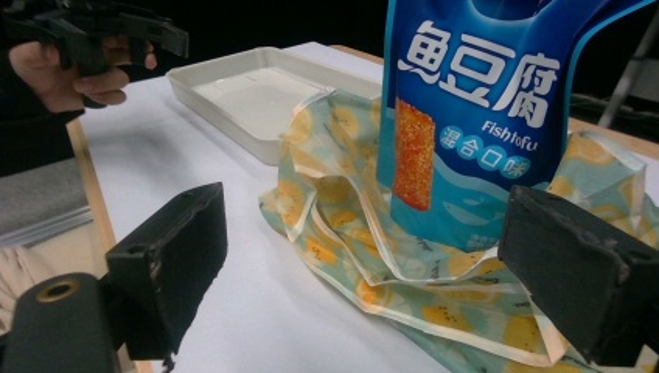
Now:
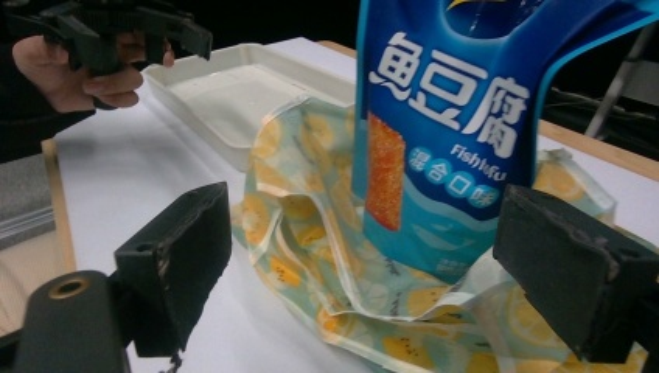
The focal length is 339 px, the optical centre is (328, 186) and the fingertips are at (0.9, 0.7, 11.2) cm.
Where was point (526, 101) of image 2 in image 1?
[557, 73]
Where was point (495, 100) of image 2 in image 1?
[525, 76]
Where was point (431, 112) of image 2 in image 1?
[461, 92]
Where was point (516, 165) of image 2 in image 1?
[548, 134]
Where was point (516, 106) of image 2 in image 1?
[547, 78]
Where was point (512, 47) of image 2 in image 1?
[540, 25]
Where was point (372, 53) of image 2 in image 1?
[400, 42]
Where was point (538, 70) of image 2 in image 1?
[569, 42]
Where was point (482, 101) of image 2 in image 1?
[511, 79]
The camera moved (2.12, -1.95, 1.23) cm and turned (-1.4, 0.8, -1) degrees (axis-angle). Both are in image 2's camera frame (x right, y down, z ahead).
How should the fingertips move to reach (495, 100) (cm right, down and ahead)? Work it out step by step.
In image 1: (525, 76)
Lens distortion: small
Corrected for the turn = (525, 76) rotated by (1.4, -0.8, 1) degrees = (522, 71)
Parallax in y = 71 - 100 = -29 px
Pixels from centre = 71 - 186 = -115 px
Depth = (focal length * move down - pixels from centre * move ahead) / parallax = (339 * (-1.95) - (-115) * 1.23) / (-29) = (-661.05 - (-141.45)) / (-29) = -519.6 / (-29) = 17.9 cm
Right of the camera = (x - centre x) * depth / focal length = (495 - 328) * 17.9 / 339 = 8.8 cm
Down from the camera = (y - centre y) * depth / focal length = (100 - 186) * 17.9 / 339 = -4.5 cm
Offset = (right, down, depth) - fingertips = (8.8, -4.5, 17.9) - (0.9, 0.7, 11.2) = (7.9, -5.2, 6.7) cm
Between the fingers? no
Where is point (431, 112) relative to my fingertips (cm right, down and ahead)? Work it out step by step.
In image 1: (461, 92)
Lens distortion: small
Corrected for the turn = (461, 92) rotated by (1.4, -0.8, 1) degrees = (458, 86)
Parallax in x = 458 - 431 = 27 px
Pixels from centre = 458 - 328 = 130 px
Depth = (focal length * move right - pixels from centre * move ahead) / parallax = (339 * 2.12 - 130 * 1.23) / 27 = (718.68 - 159.9) / 27 = 558.78 / 27 = 20.7 cm
Right of the camera = (x - centre x) * depth / focal length = (431 - 328) * 20.7 / 339 = 6.3 cm
Down from the camera = (y - centre y) * depth / focal length = (112 - 186) * 20.7 / 339 = -4.5 cm
Offset = (right, down, depth) - fingertips = (6.3, -4.5, 20.7) - (0.9, 0.7, 11.2) = (5.4, -5.2, 9.5) cm
Between the fingers? no
